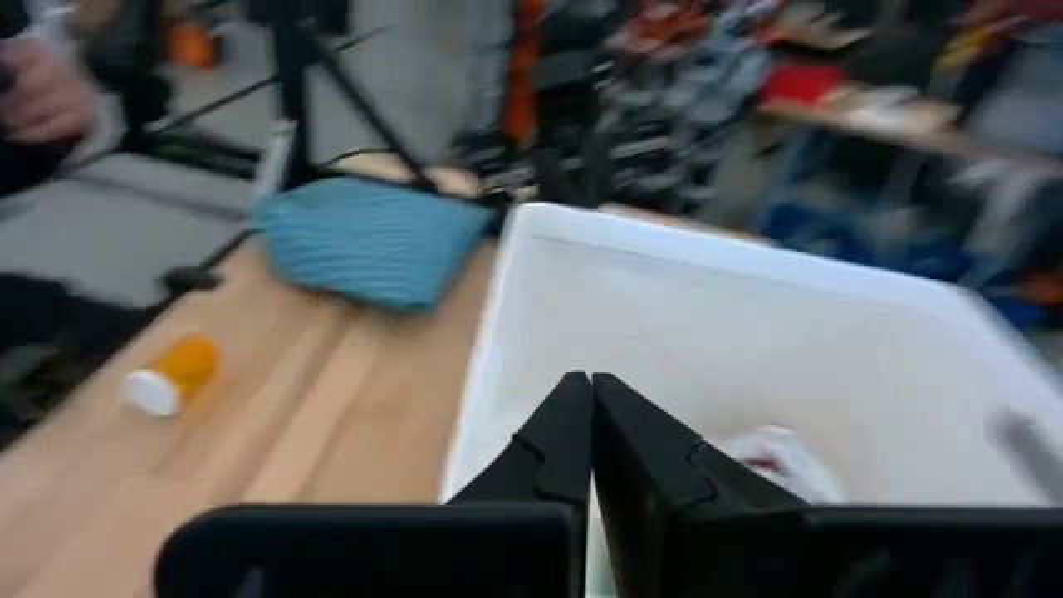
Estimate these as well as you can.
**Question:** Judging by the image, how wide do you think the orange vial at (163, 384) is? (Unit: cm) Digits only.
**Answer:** 5

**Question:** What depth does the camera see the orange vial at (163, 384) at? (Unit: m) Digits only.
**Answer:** 0.44

